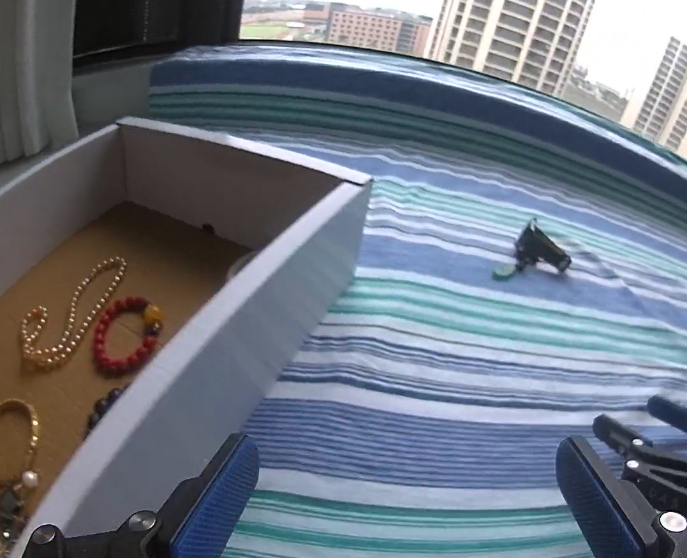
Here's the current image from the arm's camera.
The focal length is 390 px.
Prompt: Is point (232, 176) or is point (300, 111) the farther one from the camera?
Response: point (300, 111)

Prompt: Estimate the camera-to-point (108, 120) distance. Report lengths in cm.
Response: 62.2 centimeters

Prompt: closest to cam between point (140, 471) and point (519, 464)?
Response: point (140, 471)

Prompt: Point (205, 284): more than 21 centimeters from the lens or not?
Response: yes

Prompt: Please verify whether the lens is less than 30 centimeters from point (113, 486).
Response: yes

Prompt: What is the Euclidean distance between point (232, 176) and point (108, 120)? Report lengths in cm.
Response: 52.5 centimeters

